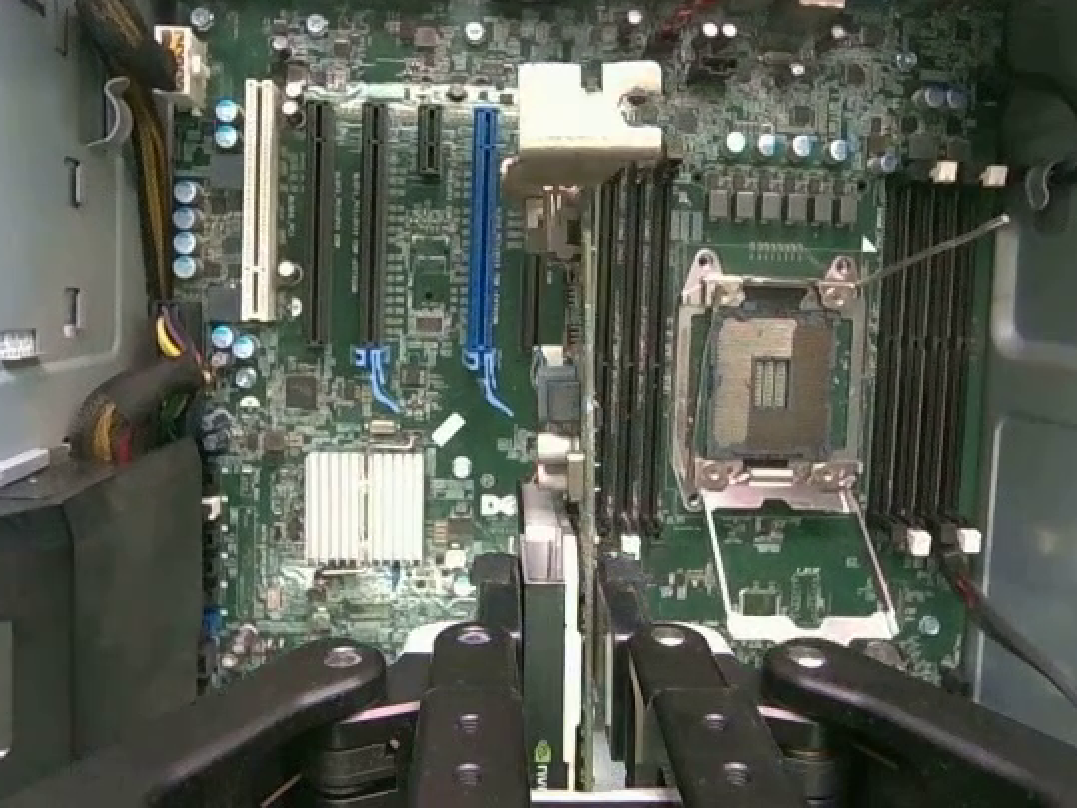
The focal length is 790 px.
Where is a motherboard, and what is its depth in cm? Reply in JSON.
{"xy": [384, 317], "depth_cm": 29.7}
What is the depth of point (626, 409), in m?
0.303
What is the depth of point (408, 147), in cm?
29.5
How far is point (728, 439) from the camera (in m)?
0.308
